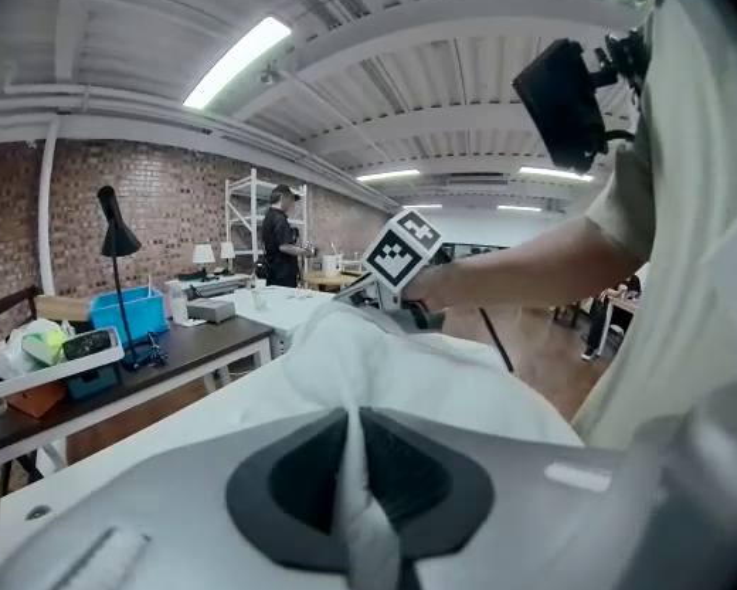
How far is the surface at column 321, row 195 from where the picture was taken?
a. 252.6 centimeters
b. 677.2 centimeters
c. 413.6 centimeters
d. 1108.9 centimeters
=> c
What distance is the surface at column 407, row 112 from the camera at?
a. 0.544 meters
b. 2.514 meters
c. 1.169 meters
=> b
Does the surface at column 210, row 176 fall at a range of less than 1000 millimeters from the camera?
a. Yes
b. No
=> b
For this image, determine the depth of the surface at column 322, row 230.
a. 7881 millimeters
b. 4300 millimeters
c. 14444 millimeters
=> b
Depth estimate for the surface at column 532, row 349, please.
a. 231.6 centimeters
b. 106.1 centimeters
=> a
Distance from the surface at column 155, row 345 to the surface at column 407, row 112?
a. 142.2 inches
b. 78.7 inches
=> a
